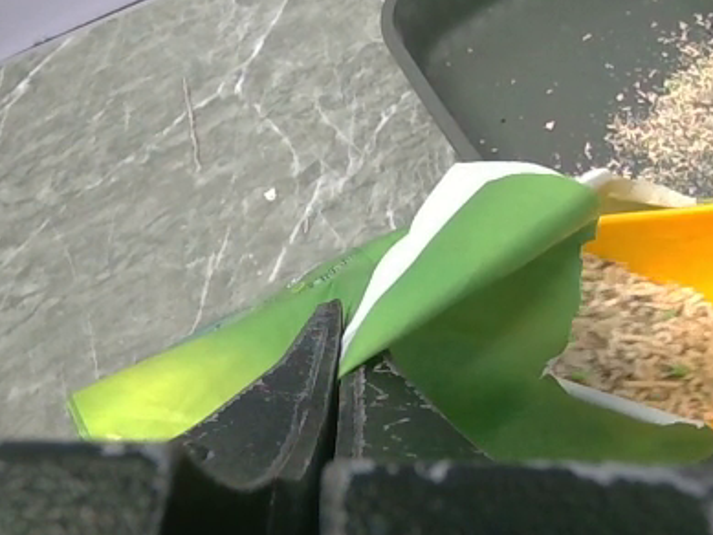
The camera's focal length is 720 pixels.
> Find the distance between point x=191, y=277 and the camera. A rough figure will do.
About 47 centimetres.
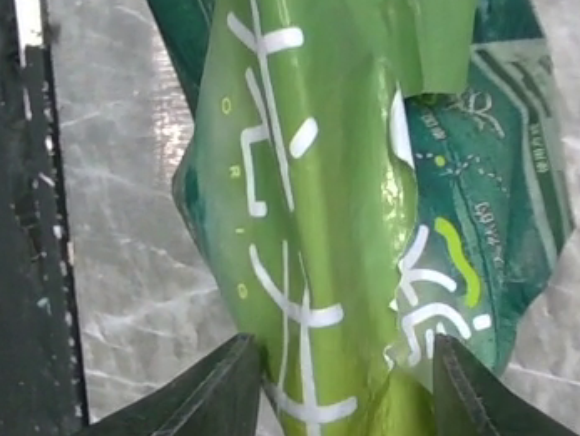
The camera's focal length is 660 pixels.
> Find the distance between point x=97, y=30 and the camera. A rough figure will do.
About 30 centimetres.
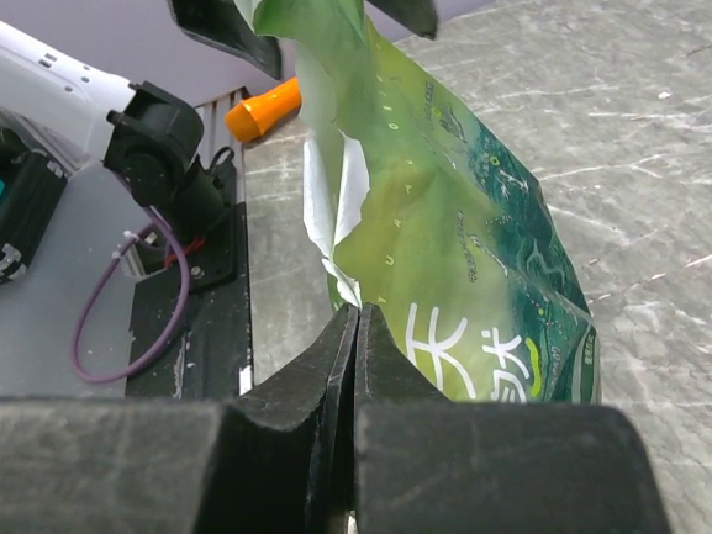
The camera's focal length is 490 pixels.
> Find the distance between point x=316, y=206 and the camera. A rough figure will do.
About 15 centimetres.
